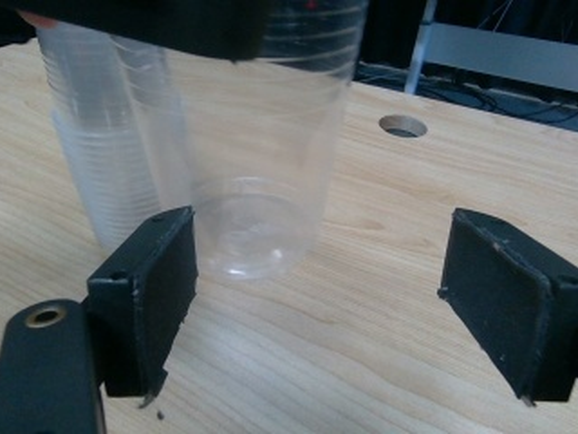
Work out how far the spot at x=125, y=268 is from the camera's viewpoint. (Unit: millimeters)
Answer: Somewhere near 70 millimeters.
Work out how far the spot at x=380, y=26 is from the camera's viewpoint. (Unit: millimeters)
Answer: Somewhere near 2092 millimeters.
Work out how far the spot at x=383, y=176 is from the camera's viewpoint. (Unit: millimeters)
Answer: Somewhere near 342 millimeters.
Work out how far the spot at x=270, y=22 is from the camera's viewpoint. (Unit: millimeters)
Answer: Somewhere near 66 millimeters.
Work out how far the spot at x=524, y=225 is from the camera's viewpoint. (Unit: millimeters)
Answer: Somewhere near 301 millimeters.
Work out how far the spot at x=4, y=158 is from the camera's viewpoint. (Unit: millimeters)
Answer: Somewhere near 334 millimeters.
